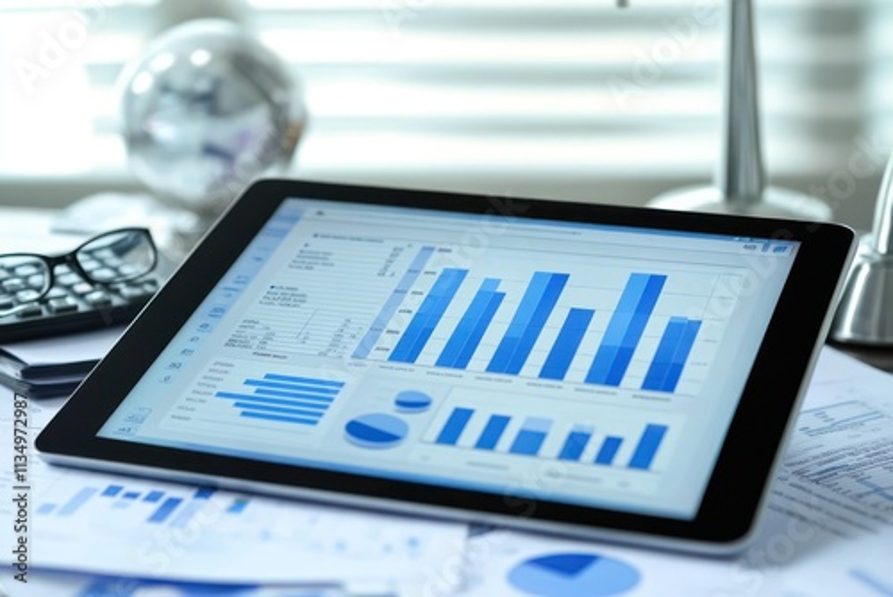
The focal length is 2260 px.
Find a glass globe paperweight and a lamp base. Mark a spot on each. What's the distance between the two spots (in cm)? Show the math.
Glass globe paperweight: at (208, 115), depth ≈ 116.4 cm
Lamp base: at (747, 208), depth ≈ 115.6 cm
Gap in the image plane ≈ 28.0 cm
Depth gap = 116.4 − 115.6 = 0.8 cm
Total distance = √(gap in the image plane² + depth gap²) = √(28.0² + 0.8²) = 28.0 cm
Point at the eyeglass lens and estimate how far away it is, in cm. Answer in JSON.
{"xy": [116, 256], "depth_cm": 105.2}
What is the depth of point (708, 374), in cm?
83.8
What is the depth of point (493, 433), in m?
0.835
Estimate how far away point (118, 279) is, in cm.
103.5
